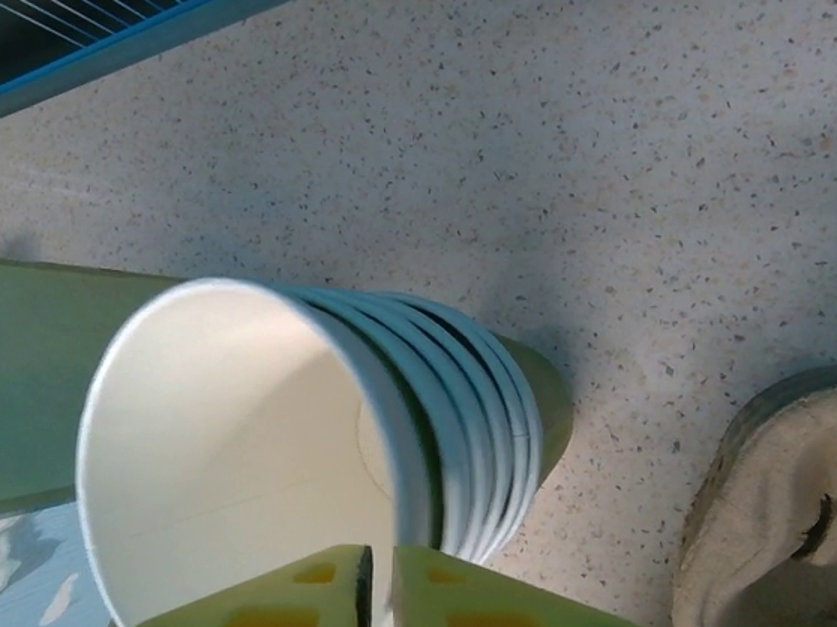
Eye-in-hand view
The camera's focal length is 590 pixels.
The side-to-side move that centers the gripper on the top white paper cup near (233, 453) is 0.04 meters to the left.
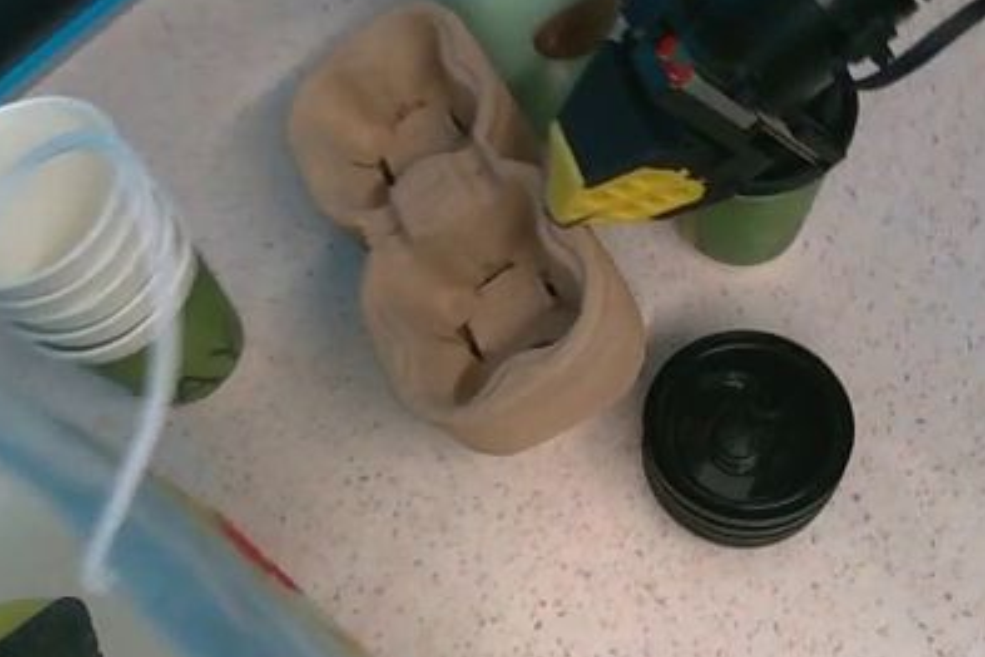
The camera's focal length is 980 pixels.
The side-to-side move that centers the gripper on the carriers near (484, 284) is 0.03 meters to the left.
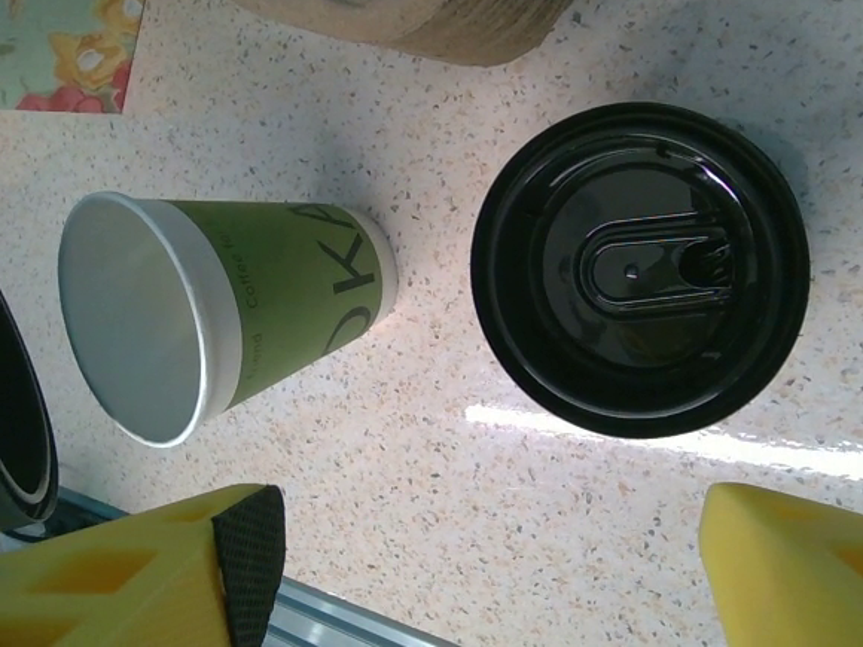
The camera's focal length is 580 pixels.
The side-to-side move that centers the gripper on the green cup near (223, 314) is 0.08 meters to the left.
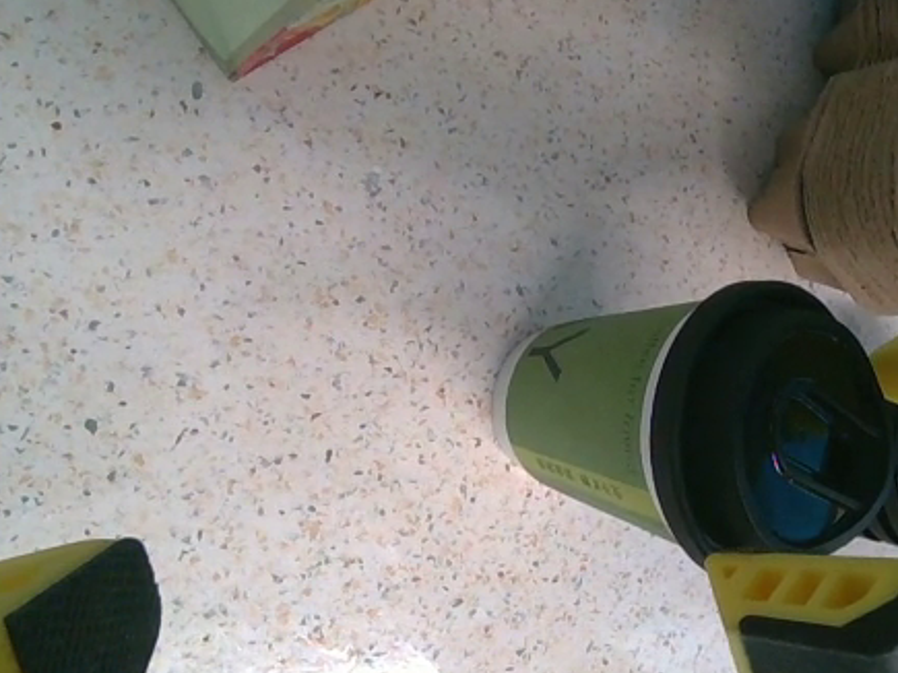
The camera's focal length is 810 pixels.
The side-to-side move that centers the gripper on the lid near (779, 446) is 0.06 meters to the right.
